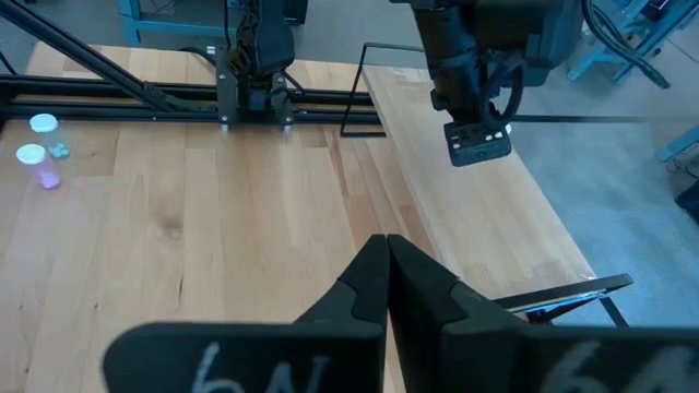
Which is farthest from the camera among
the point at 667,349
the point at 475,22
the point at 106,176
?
the point at 106,176

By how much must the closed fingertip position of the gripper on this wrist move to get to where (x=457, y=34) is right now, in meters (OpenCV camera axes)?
(0.085, -0.158, 0.196)

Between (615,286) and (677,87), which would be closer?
(615,286)

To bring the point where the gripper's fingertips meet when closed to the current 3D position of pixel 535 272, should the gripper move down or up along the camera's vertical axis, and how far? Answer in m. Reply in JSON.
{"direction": "down", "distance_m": 0.074}

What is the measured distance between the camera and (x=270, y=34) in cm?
50.3

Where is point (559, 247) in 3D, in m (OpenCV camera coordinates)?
(0.265, 0.068, 0.433)

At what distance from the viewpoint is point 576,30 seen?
0.881 ft

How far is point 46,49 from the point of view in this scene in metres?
0.592

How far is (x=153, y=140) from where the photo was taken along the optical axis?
54.8 centimetres

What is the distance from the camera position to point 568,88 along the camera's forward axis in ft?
9.869

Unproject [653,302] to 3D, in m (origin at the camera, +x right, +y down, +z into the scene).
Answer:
(1.608, 0.581, 1.807)

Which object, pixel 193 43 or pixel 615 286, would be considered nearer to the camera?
pixel 615 286

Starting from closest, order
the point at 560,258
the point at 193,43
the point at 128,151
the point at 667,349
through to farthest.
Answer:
the point at 667,349 → the point at 560,258 → the point at 128,151 → the point at 193,43

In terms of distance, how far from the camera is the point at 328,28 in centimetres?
257.7

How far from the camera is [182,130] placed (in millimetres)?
576

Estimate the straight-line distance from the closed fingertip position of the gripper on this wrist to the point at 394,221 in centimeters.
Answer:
47.4

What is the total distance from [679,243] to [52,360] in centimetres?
299.2

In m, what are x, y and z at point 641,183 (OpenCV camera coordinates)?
(2.095, -0.062, 2.453)

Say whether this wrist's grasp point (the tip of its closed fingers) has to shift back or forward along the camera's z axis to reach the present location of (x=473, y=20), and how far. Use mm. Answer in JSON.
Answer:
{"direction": "forward", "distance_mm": 181}

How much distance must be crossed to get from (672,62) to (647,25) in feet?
3.997

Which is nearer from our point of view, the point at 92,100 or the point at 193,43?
the point at 92,100

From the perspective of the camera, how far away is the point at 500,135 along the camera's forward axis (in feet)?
1.091

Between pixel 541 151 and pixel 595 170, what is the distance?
428 millimetres

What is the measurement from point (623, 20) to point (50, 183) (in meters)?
3.680

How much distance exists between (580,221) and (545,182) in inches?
11.68

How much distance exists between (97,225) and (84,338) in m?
0.144

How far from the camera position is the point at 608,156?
100.26 inches
